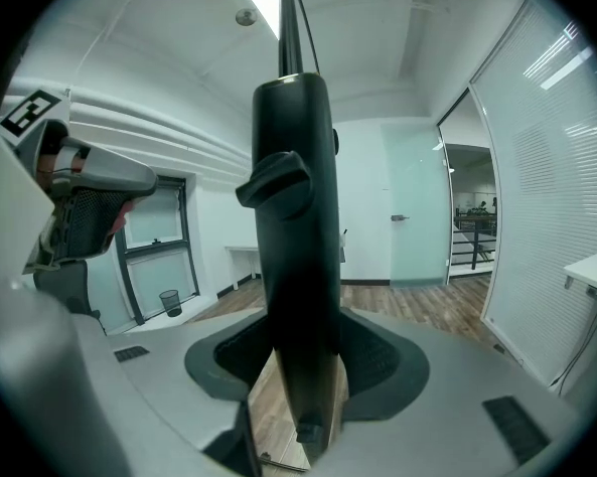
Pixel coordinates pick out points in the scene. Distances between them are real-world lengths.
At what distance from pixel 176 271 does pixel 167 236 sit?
51.2cm

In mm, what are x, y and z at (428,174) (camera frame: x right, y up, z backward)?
(1852, 896, -1658)

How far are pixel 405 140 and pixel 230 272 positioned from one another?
3.452 metres

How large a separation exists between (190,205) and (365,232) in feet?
8.471

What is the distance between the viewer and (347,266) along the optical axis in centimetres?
232.1

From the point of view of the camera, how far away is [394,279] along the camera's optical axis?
207.4 centimetres

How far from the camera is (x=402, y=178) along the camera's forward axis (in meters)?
1.818

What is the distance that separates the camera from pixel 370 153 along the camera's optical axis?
6.310ft

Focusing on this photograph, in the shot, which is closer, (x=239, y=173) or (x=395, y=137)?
(x=395, y=137)

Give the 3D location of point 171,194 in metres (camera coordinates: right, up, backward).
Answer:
(-1.840, 0.615, -1.783)

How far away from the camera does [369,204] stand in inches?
80.89

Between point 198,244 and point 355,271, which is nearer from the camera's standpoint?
point 198,244

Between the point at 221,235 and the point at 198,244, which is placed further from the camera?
the point at 221,235

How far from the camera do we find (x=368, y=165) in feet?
6.448

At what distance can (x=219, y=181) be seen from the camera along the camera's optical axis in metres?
2.214

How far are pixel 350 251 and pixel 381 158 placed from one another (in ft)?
4.806

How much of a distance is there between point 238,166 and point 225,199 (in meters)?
0.630

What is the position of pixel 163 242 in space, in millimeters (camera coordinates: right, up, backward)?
(-1850, -66, -1697)

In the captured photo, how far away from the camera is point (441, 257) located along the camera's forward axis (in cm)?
175.1

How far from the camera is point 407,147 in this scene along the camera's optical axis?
170.6 cm

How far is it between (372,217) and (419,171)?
3.204 feet
